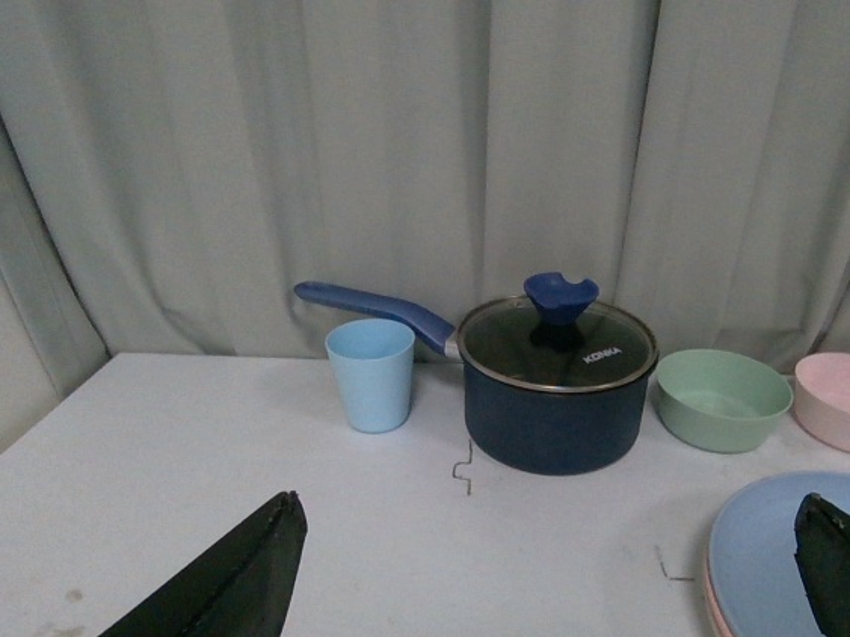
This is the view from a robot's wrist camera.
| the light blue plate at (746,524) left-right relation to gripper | right |
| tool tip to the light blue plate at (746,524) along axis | 229 mm |
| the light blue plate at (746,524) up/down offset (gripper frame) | down by 230 mm |
